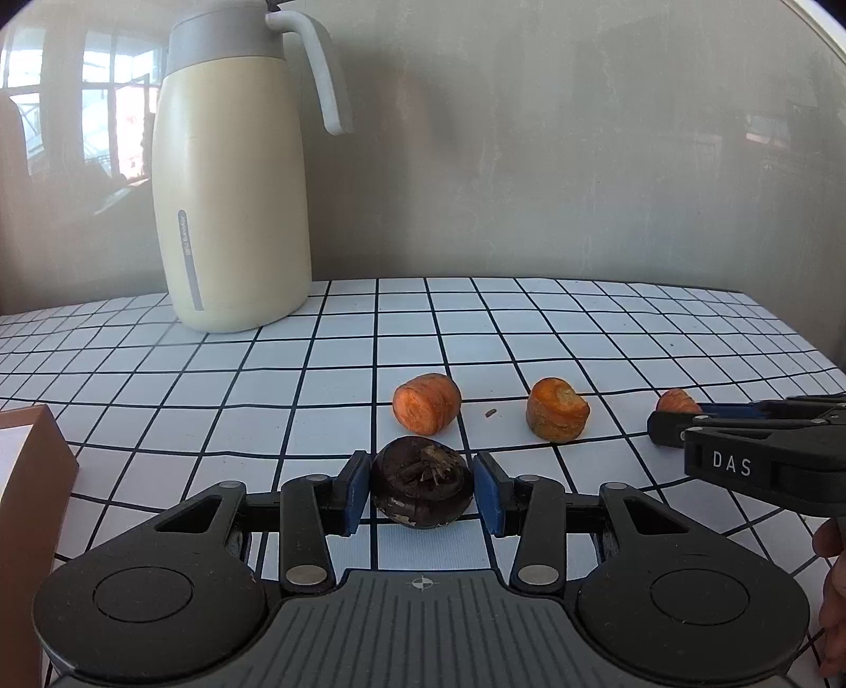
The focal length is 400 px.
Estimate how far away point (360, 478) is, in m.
0.12
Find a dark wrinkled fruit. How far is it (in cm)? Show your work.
Location: (421, 483)
Edge pixels: (406, 526), (435, 441)
Size in pixels = √((435 - 406)² + (526 - 441)²) = 90 px
Physical size ≈ 3.3 cm
Distance from the camera = focal length × physical size / size in pixels = 400 × 3.3 / 90 = 14.7 cm
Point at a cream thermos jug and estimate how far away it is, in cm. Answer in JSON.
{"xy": [227, 144], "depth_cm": 22.1}
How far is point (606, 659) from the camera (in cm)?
4.0
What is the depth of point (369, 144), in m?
0.35
